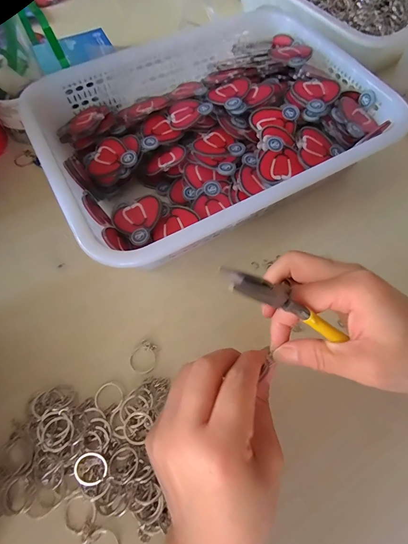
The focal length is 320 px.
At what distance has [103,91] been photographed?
0.381m

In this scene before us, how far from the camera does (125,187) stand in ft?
1.257

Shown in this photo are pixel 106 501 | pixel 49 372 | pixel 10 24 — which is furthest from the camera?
pixel 10 24

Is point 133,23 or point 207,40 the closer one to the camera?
point 207,40

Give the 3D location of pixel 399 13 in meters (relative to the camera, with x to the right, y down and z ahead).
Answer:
(0.296, -0.391, 0.471)

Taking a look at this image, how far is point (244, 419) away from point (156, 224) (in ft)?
0.697

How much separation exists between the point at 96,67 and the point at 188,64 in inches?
4.67

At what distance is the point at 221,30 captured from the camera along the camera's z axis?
0.423 m

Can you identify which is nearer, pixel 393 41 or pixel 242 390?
pixel 242 390

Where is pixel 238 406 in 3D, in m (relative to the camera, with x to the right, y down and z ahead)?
(0.018, 0.068, 0.165)

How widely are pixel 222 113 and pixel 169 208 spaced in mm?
134

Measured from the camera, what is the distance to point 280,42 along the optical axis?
1.345 feet

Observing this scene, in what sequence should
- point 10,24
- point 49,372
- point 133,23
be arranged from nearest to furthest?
point 49,372 → point 10,24 → point 133,23

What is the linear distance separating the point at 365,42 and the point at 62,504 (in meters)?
0.578

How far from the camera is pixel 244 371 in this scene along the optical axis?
17.8 centimetres

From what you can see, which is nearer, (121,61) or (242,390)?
(242,390)

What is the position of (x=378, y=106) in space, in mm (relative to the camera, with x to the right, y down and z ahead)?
(192, -182, 346)

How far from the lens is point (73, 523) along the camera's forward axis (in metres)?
0.246

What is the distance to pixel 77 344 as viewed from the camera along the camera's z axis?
308 millimetres

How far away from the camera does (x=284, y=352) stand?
20.2cm

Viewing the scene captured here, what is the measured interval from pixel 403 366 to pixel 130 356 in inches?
8.56

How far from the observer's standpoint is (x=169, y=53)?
0.390 m

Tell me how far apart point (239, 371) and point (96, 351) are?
0.177m
